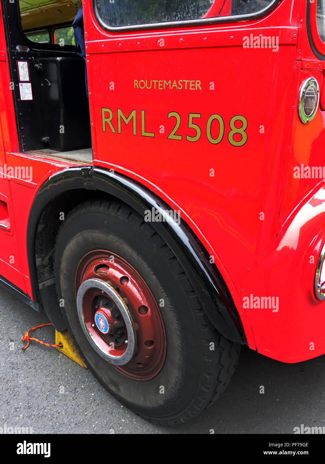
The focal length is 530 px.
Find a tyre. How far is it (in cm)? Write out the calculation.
Pixel: (138, 316)
Edges: (75, 208), (197, 414)
Apparent size = √((197 - 75)² + (414 - 208)²) = 239 px
True size ≈ 93.5 cm
Depth = focal length · true size / apparent size = 530 · 93.5 / 239 = 207.3 cm
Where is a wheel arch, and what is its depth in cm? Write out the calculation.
Pixel: (140, 201)
Edges: (34, 203), (238, 314)
Apparent size = √((238 - 34)² + (314 - 203)²) = 232 px
True size ≈ 87.1 cm
Depth = focal length · true size / apparent size = 530 · 87.1 / 232 = 199.0 cm
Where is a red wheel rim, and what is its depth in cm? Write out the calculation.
Pixel: (111, 314)
Edges: (91, 252), (152, 377)
Apparent size = √((152 - 91)² + (377 - 252)²) = 139 px
True size ≈ 55.9 cm
Depth = focal length · true size / apparent size = 530 · 55.9 / 139 = 213.1 cm
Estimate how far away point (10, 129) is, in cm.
239.5
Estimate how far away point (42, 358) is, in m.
2.709
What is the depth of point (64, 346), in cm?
271.2
